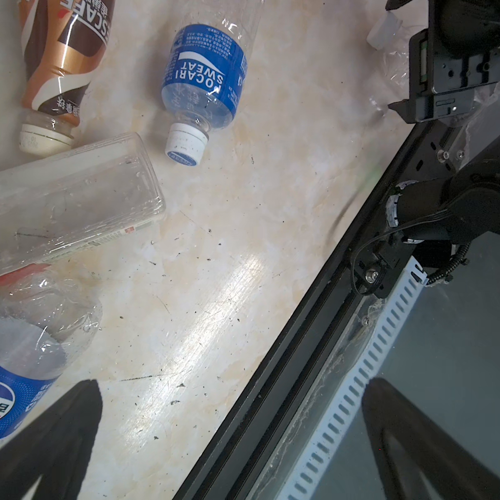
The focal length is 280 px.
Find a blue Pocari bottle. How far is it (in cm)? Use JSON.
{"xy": [212, 46], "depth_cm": 20.6}
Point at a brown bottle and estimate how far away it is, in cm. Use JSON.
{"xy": [65, 26], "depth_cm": 18.5}
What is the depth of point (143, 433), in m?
0.244
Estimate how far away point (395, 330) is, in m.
0.337
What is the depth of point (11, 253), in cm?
17.1
